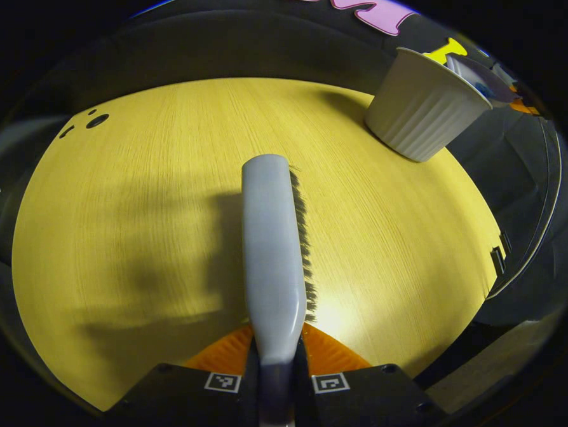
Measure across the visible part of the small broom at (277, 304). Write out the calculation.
True size ≈ 3.3 cm
Opposite edges: (247, 306), (305, 304)
Apparent size = √((305 − 247)² + (306 − 304)²) = 58 px
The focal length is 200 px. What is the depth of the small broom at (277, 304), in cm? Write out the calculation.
Depth = focal length × true size ÷ apparent size = 200 × 3.3 ÷ 58 = 11.4 cm
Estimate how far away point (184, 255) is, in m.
0.176
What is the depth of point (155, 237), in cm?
17.6
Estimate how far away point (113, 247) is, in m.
0.161
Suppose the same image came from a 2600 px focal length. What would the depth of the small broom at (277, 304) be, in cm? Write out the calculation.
Depth = focal length × true size ÷ apparent size = 2600 × 3.3 ÷ 58 = 147.9 cm
